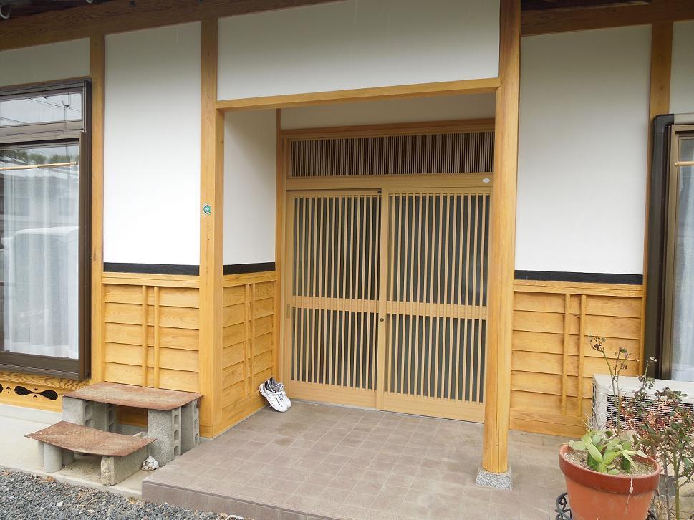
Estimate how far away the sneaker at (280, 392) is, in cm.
427.6
